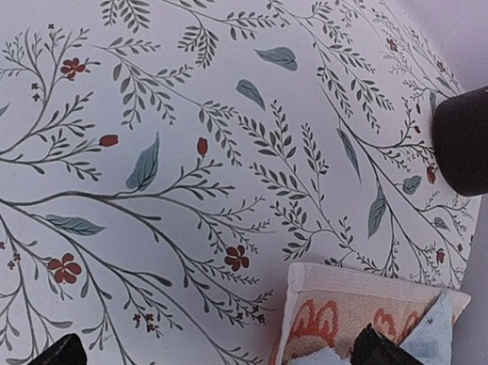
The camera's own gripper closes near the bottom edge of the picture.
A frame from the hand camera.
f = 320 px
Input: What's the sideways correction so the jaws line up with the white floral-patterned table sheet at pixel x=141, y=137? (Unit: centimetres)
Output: 3.9 cm left
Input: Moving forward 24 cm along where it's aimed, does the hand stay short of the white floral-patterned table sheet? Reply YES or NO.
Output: NO
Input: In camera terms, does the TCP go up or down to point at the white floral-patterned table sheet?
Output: Up
